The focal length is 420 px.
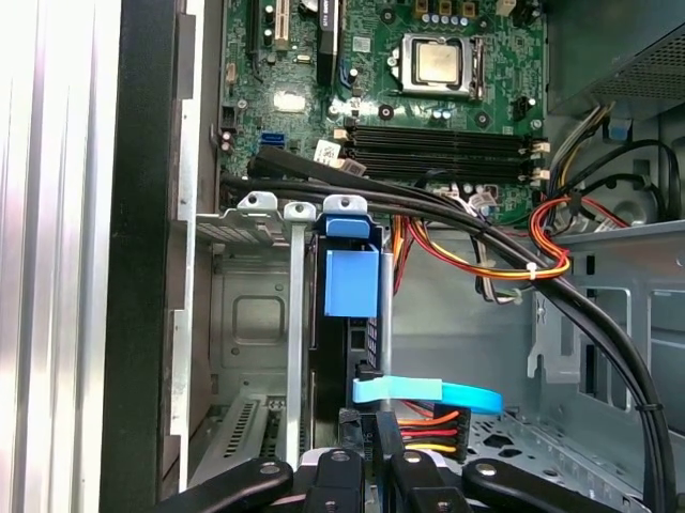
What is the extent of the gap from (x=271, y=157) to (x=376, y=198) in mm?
66

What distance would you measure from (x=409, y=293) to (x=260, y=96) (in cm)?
18.5

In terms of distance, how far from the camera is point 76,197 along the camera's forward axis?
30.8 centimetres

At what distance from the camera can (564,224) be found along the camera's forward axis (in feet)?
1.017

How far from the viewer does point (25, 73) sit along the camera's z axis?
0.308m

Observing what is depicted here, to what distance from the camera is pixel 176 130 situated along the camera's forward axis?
0.149m

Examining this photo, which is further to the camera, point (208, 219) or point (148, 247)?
point (208, 219)

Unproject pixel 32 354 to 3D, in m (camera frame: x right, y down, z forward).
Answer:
(-0.224, 0.067, 0.303)

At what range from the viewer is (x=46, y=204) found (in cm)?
30.6

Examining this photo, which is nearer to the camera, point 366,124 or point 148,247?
point 148,247

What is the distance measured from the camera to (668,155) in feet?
1.108

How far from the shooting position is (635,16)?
25.2 centimetres

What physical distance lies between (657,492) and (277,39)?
0.342 m

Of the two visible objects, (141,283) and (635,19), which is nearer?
(141,283)

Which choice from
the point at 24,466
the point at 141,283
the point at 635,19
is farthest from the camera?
the point at 24,466

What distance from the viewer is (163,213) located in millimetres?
144

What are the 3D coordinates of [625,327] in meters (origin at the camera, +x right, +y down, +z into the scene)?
(0.164, 0.039, 0.243)

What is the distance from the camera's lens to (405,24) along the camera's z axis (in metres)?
0.322

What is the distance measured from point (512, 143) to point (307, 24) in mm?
178

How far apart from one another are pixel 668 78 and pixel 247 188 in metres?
0.288

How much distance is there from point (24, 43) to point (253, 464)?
1.184 ft

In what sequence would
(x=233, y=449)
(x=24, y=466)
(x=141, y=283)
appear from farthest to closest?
1. (x=24, y=466)
2. (x=233, y=449)
3. (x=141, y=283)

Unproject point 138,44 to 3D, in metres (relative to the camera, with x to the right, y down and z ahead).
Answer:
(-0.071, -0.075, 0.145)
